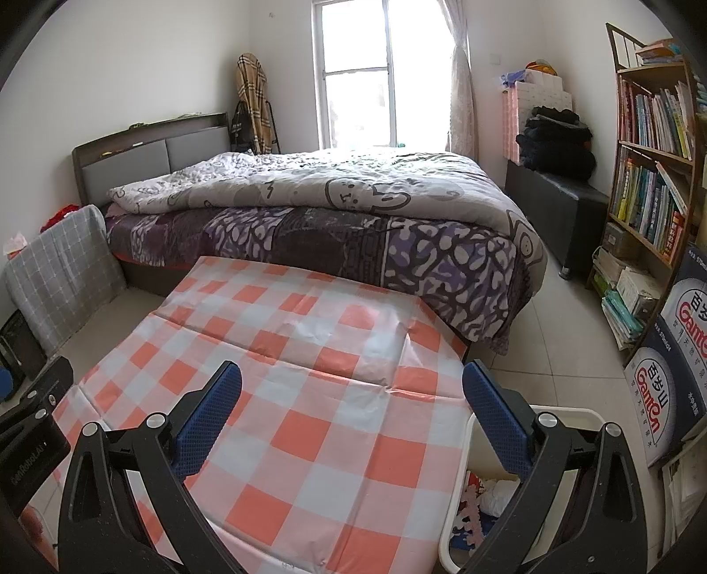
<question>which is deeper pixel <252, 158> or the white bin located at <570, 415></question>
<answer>Pixel <252, 158> is the farther one.</answer>
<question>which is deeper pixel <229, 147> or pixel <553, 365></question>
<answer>Pixel <229, 147> is the farther one.</answer>
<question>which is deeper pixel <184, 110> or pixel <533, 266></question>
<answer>Pixel <184, 110> is the farther one.</answer>
